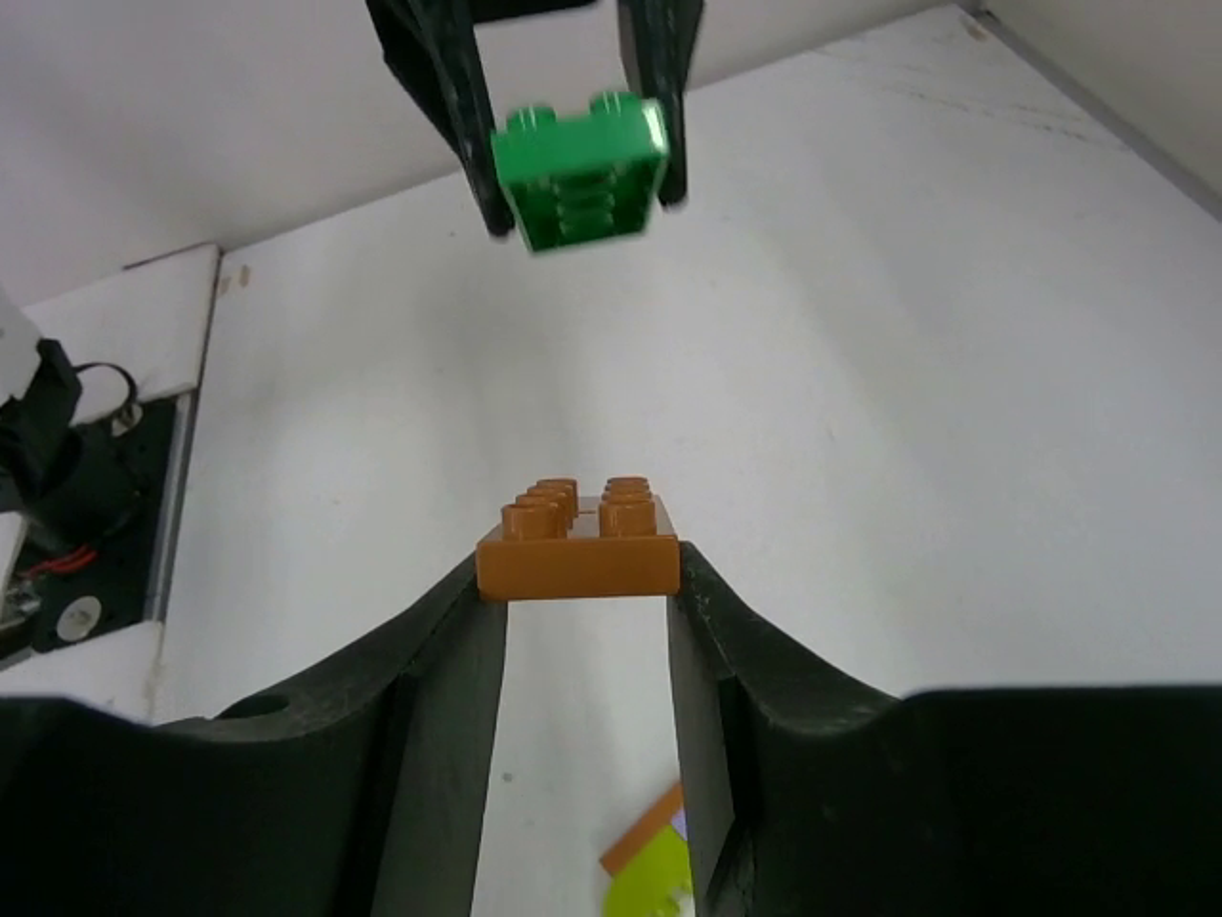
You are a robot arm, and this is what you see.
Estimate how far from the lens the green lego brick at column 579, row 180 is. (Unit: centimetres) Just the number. 13.6
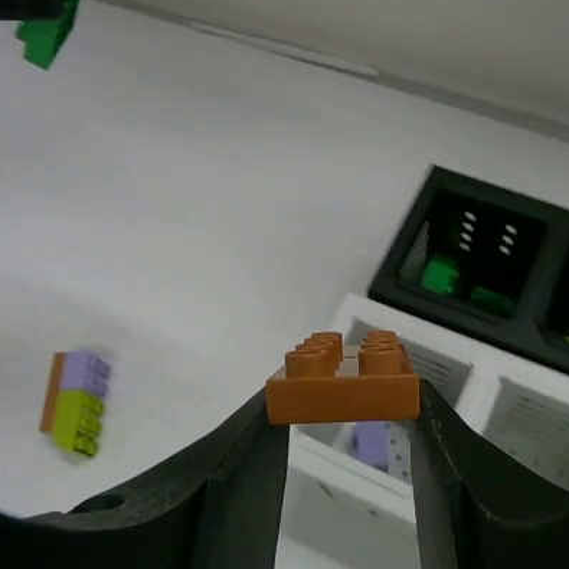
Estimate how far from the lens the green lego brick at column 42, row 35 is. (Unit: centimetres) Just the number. 22.3
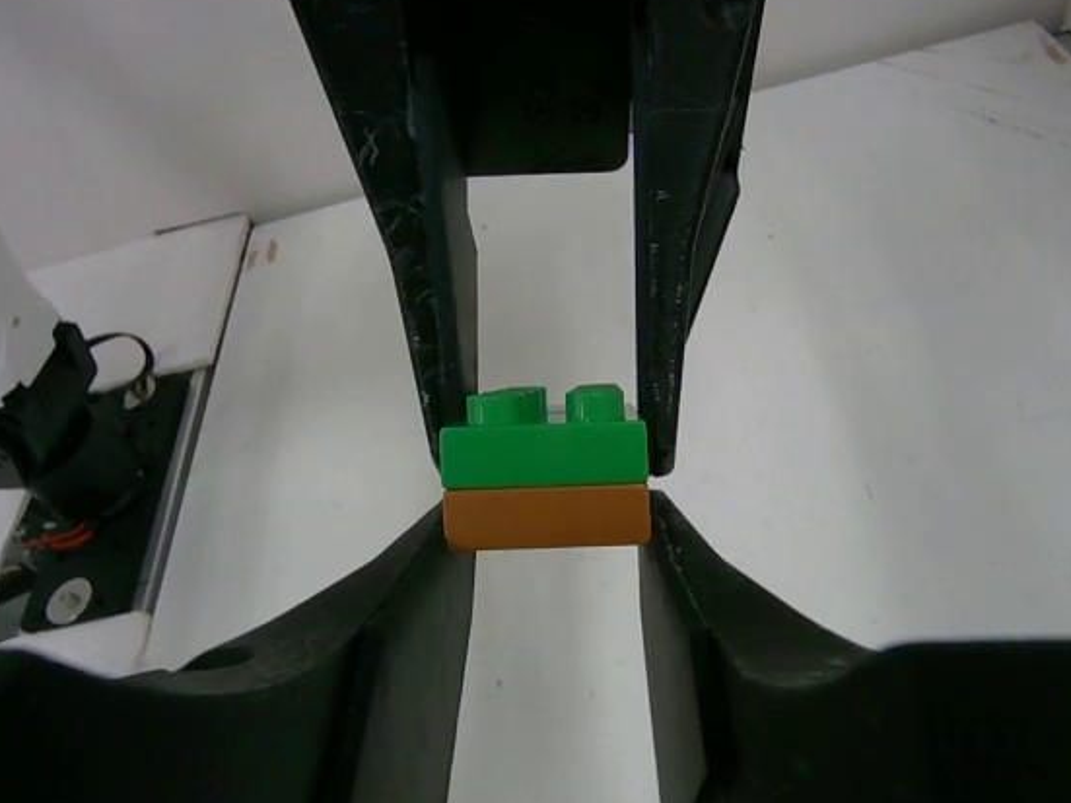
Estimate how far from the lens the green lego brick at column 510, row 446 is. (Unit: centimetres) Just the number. 12.1
